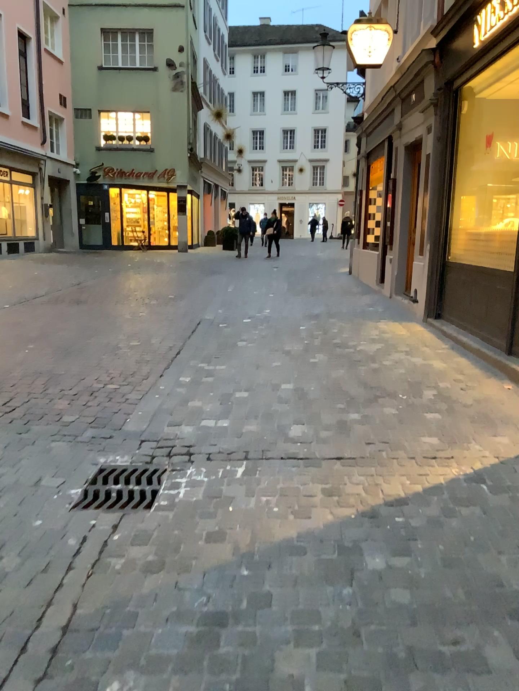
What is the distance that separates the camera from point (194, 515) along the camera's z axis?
2.49m

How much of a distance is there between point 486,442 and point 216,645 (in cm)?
212

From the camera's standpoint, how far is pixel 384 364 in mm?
4949

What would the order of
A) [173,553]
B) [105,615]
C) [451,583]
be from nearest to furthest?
[105,615]
[451,583]
[173,553]

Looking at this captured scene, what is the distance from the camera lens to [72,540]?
2305 mm

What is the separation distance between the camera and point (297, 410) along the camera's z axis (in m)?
3.87

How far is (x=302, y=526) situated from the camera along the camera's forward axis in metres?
2.39

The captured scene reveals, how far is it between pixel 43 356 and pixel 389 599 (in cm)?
386

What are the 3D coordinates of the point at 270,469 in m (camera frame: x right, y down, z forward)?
(0.06, 0.68, 2.95)

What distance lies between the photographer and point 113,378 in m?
4.55

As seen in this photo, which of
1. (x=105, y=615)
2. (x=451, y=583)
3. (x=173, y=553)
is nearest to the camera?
(x=105, y=615)

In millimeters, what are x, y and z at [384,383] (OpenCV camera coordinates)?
(965, 350, 4418)

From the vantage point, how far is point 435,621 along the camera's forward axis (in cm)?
182

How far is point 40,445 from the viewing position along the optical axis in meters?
3.23

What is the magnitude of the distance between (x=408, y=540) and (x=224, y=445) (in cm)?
131

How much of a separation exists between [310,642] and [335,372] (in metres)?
3.09

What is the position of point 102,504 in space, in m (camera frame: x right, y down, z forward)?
(-0.70, 0.76, 2.60)

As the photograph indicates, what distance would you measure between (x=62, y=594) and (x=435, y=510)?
5.06 feet

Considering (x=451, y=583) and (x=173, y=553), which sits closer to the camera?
(x=451, y=583)

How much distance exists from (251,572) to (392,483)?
98cm

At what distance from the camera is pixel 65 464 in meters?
3.02

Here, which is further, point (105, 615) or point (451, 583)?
point (451, 583)
